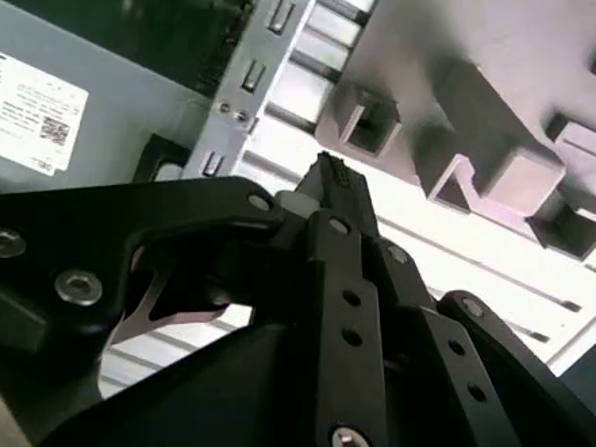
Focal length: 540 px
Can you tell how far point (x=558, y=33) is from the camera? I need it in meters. It's about 0.324 meters away.
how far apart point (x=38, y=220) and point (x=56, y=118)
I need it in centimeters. It comes to 14.0 centimeters.
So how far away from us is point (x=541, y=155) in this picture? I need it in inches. About 8.7 inches.
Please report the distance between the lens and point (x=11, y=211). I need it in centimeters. I'd estimate 8.3 centimeters.
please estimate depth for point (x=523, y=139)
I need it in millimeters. 228 millimeters or so.
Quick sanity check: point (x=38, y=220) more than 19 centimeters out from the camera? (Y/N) N.
